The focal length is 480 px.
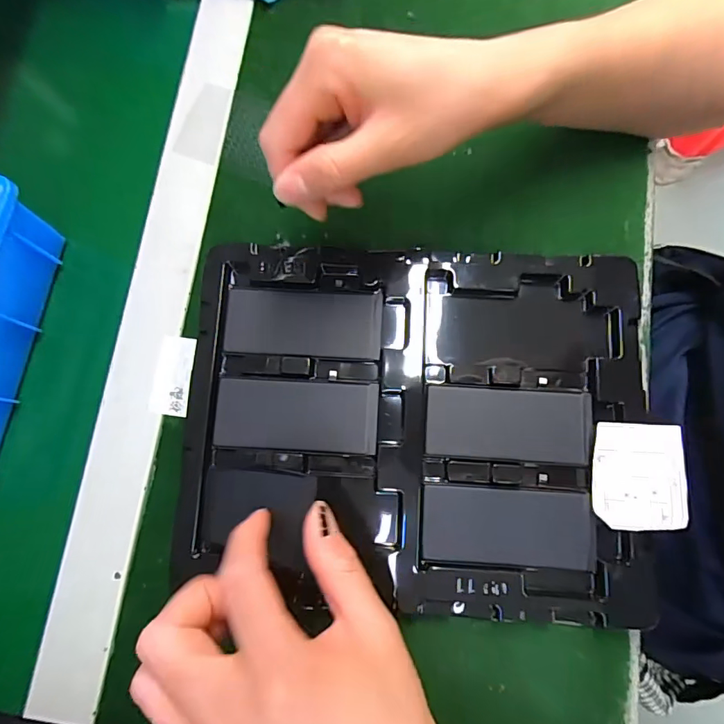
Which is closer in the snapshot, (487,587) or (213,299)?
(487,587)

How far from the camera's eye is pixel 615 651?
269mm

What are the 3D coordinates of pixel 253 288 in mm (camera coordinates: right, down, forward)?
(-70, -48, 307)

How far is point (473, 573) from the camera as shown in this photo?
269 millimetres

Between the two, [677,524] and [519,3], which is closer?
[677,524]

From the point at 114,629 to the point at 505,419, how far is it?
0.855ft

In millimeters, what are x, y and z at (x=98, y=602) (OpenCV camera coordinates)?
(-155, 142, 280)

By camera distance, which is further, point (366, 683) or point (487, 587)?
point (487, 587)

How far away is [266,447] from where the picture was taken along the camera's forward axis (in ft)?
0.954

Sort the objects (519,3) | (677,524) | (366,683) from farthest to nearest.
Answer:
(519,3) > (677,524) > (366,683)

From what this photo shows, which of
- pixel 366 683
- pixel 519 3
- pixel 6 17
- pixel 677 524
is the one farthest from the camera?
pixel 6 17

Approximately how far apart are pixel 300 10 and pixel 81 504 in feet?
1.235

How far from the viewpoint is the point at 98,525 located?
0.291 meters

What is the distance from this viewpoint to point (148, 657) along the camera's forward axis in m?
0.181

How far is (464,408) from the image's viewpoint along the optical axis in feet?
0.963

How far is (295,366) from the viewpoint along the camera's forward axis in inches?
11.66

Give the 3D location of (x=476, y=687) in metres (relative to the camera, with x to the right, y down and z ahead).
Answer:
(0.064, 0.183, 0.267)

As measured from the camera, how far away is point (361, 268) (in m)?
0.311

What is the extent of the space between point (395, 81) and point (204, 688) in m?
0.254

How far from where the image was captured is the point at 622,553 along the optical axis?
26.9 centimetres

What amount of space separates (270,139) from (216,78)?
172 millimetres

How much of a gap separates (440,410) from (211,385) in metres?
0.145
